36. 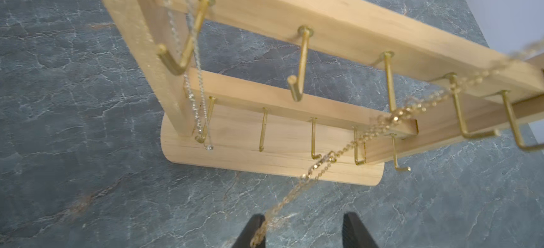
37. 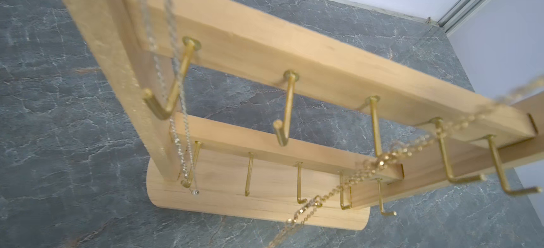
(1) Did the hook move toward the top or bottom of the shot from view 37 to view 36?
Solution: top
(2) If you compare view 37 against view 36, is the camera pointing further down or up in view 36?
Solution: down
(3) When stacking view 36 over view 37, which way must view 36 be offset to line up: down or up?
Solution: down
